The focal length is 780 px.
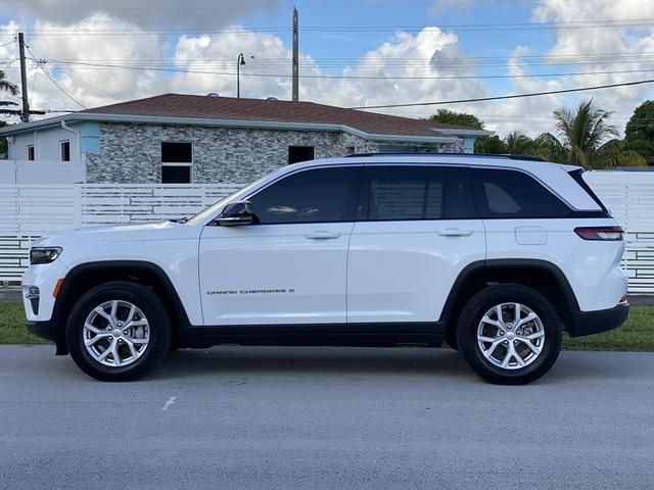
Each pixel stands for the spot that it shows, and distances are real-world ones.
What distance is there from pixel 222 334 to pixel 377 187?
1.88 meters

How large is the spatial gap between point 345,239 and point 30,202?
874 centimetres

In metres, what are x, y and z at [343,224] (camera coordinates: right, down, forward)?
(0.15, -0.18, 6.84)

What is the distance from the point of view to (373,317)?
22.4 feet

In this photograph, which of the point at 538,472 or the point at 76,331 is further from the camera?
the point at 76,331

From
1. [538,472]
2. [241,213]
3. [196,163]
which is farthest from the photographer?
[196,163]

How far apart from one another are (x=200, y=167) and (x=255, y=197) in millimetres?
14578

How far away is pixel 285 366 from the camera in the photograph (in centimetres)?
780

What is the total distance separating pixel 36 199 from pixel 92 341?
7638 mm

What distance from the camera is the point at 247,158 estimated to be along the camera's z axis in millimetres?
21609

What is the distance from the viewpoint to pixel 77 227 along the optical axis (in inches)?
532

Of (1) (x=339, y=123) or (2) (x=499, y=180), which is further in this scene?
(1) (x=339, y=123)

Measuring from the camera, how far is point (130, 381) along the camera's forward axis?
22.8 feet

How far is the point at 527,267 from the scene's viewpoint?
22.4ft

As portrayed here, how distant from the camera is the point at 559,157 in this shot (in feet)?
106

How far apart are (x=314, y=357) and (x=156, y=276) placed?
2.18 m

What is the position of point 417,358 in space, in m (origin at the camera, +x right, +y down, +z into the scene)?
(0.95, 1.20, 8.26)

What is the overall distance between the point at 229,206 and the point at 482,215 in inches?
87.2

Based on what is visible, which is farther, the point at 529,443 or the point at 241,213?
the point at 241,213

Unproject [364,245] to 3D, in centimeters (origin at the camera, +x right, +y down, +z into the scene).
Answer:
(32, 0, 675)

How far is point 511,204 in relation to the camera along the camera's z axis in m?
6.94

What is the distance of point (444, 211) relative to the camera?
691 cm

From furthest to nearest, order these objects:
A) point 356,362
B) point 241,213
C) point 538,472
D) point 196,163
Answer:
point 196,163, point 356,362, point 241,213, point 538,472
